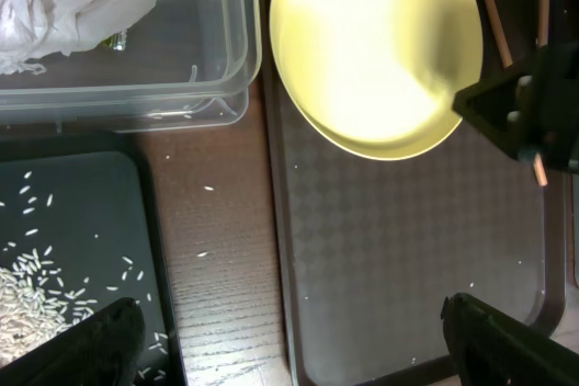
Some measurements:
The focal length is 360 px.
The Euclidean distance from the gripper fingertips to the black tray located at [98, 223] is 0.18 m.
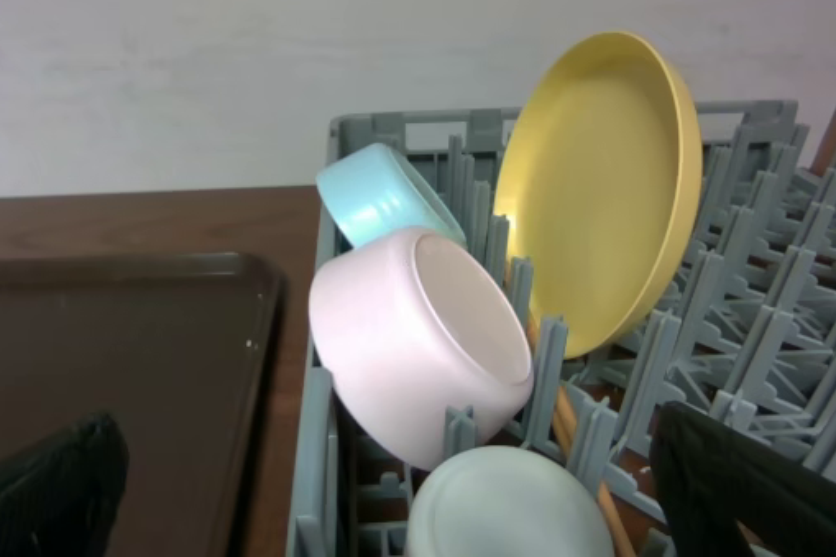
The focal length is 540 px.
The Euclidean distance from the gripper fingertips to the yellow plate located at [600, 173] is 0.27 m.
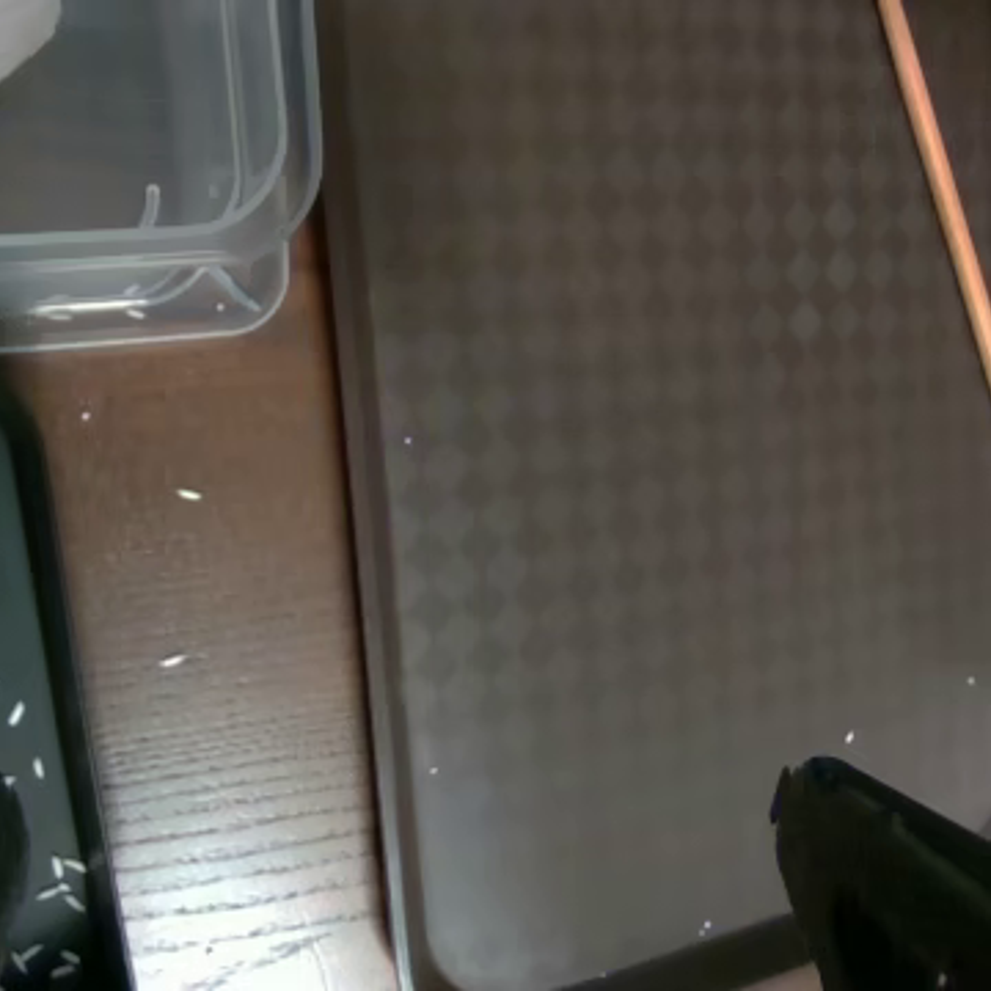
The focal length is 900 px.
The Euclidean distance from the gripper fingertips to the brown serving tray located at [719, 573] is 0.25 m.
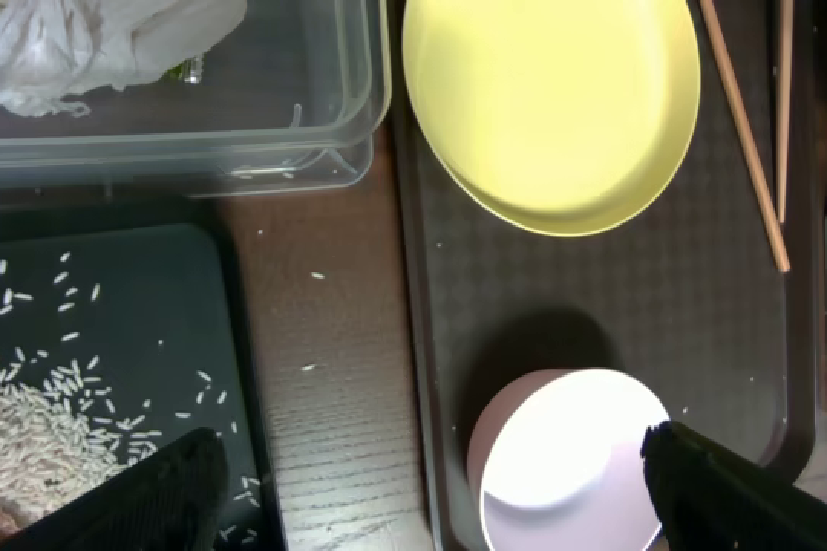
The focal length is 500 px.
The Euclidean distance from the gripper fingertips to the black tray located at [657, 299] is 0.27 m.
